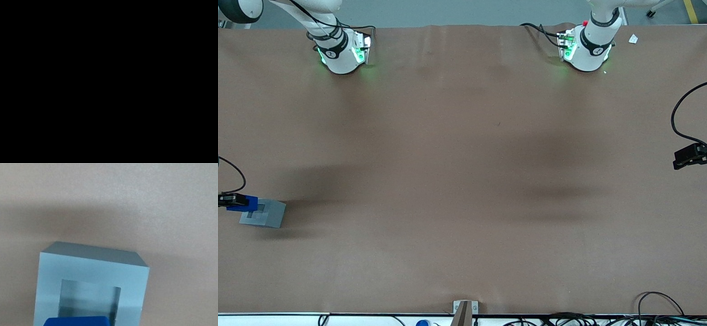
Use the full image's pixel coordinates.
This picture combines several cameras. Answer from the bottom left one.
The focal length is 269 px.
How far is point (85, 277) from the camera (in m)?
0.228
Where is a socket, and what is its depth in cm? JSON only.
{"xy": [89, 297], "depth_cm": 24.1}
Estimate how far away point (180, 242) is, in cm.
29.6
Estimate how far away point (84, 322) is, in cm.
18.7
